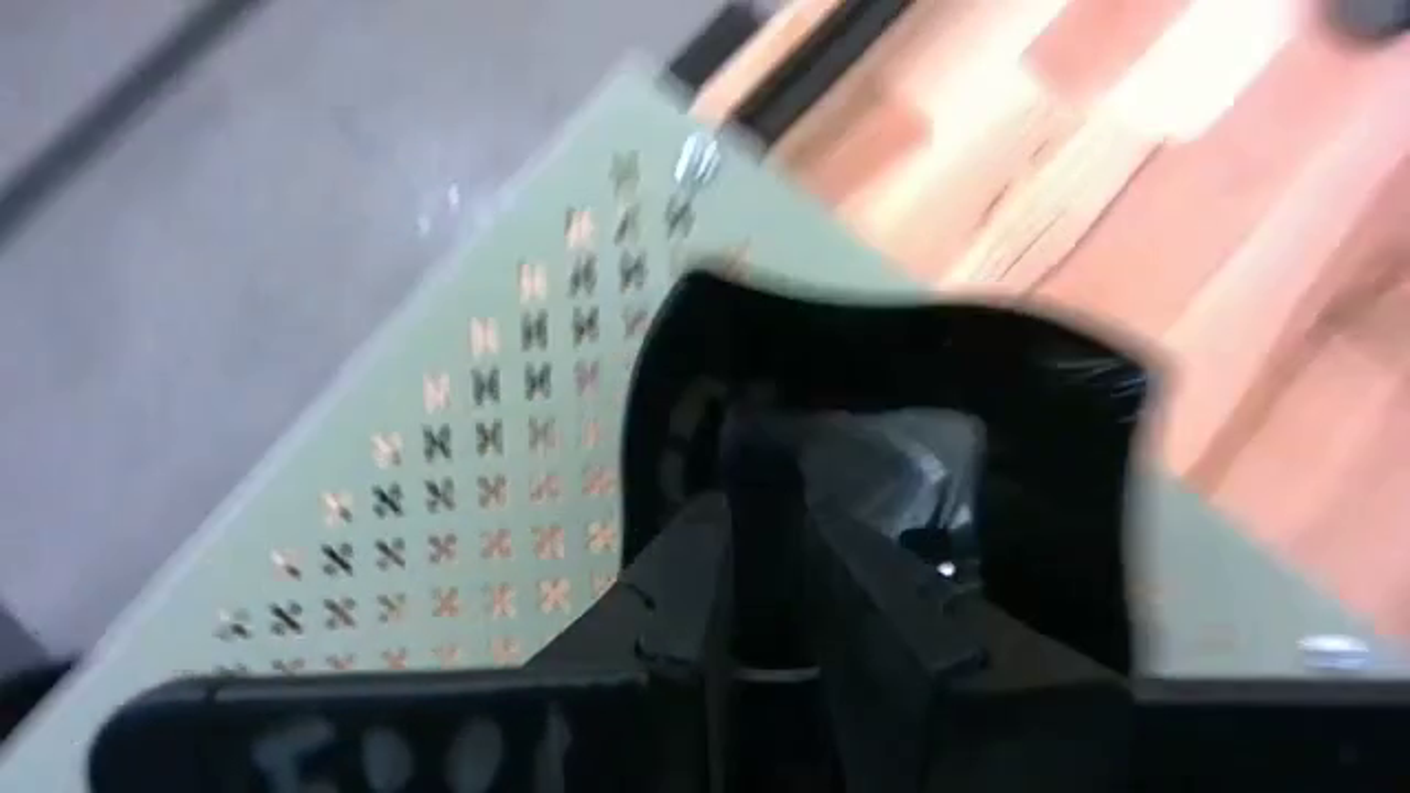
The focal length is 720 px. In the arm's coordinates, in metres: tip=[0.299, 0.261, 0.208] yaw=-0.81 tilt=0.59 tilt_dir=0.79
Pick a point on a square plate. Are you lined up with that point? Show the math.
Square plate: pixel (884, 485)
Going straight down, the gripper lands at: (750, 559)
Error right in the picture ~ 0.021 m
Error up in the picture ~ 0.009 m
Picture right, in the arm's axes = (cos(yaw), sin(yaw)) = (cos(-0.81), sin(-0.81)) = (0.689, -0.724)
Picture up, in the arm's axes = (-sin(yaw), cos(yaw)) = (0.724, 0.689)
Move = error right * picture right + error up * picture up = 0.021 * (0.689, -0.724) + 0.009 * (0.724, 0.689) = (0.021, -0.009) m
Target = tip + move = (0.299, 0.261) + (0.021, -0.009) = (0.320, 0.252) m
Distance to move = sqrt(0.021**2 + (-0.009)**2) = 0.023 m
Lined up (within 0.02 m)? 0.023 >= 0.02, so no
